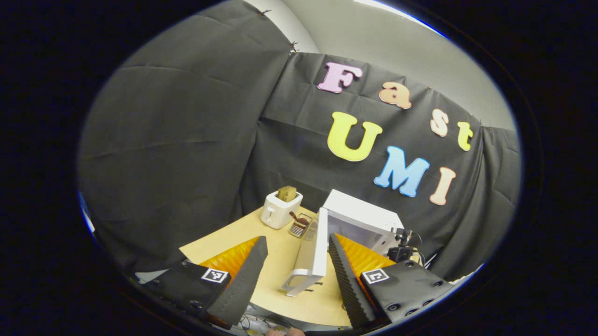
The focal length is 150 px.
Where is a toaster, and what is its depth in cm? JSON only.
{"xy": [280, 209], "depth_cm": 69.3}
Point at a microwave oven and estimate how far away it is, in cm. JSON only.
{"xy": [361, 219], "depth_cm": 58.4}
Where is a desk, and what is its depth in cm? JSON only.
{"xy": [275, 261], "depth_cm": 52.3}
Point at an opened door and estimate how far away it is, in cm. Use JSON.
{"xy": [312, 254], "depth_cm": 35.9}
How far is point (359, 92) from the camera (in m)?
0.897
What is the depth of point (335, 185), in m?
1.019
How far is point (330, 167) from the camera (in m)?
1.010
